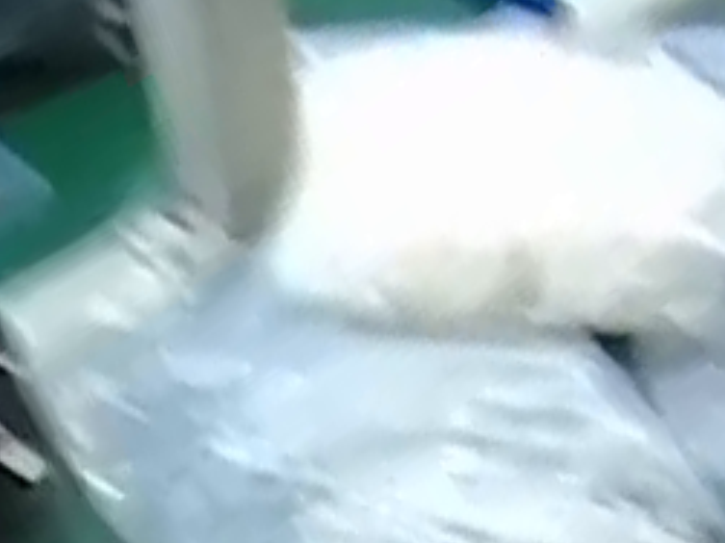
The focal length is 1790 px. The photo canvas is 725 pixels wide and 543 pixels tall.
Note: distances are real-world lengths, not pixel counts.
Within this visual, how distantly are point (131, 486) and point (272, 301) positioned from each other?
0.096m

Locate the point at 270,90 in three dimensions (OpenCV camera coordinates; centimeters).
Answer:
(-3.5, -6.9, 68.6)

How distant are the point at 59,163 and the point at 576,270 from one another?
0.251 m

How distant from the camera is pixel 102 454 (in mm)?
639

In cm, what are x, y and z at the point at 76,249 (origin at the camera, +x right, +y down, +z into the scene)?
(-11.8, -0.9, 74.4)

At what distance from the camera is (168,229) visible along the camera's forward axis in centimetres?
73.6

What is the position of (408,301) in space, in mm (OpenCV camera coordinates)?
(17, 11, 663)

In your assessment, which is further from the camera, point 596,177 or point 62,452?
point 596,177

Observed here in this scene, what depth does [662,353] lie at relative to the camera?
2.122 ft

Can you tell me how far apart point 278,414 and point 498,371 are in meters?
0.080

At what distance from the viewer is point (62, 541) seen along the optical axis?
0.619 m

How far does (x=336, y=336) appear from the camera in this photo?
663 millimetres

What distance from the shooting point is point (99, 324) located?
0.705 meters

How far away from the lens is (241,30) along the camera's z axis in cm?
66.3

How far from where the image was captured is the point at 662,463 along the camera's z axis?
0.598 m

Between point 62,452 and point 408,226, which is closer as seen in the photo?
point 62,452

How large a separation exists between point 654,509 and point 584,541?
0.026 meters

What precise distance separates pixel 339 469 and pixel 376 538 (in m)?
0.034

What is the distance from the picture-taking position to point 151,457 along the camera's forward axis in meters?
0.634
